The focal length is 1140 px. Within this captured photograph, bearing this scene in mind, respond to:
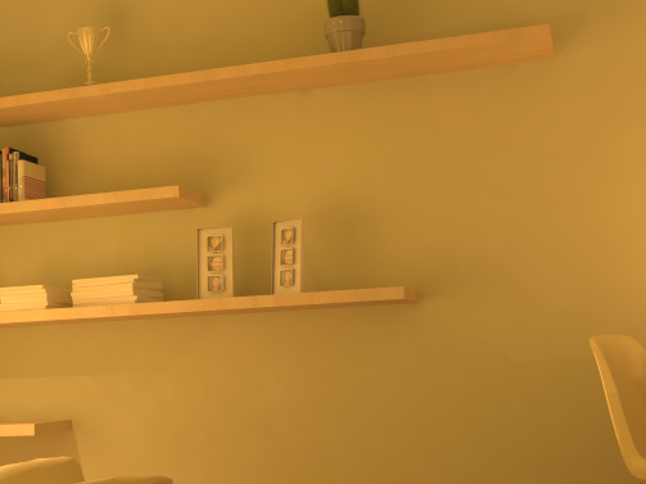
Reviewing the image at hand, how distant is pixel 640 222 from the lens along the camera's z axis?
3.86m

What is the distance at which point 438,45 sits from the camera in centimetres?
376

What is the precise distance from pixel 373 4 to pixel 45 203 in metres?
1.39

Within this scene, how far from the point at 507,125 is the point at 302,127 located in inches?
28.6

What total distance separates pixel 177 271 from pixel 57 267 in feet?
1.64

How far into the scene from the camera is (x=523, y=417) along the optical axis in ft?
12.8

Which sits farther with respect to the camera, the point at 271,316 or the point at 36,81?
the point at 36,81

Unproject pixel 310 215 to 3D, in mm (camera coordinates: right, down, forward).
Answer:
(-48, -98, 4124)

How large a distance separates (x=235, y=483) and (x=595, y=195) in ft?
5.22

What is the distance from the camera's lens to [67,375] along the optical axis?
4288 millimetres

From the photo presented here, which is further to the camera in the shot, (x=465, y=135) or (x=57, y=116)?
(x=57, y=116)

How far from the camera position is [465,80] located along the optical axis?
404 centimetres

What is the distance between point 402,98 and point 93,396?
5.22 ft

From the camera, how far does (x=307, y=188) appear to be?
4.14m

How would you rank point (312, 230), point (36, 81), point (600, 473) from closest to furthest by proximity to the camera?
point (600, 473)
point (312, 230)
point (36, 81)

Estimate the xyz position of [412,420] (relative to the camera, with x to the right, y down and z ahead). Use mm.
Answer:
(300, 604, 3970)

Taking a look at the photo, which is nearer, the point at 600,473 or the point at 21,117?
the point at 600,473

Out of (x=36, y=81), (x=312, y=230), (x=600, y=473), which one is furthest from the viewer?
(x=36, y=81)

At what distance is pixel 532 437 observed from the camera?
153 inches

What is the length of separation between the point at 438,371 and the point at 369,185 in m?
0.69

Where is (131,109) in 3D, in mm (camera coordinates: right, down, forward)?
(-731, -506, 4296)

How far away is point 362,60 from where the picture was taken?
382 cm

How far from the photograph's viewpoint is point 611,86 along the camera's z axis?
392 cm
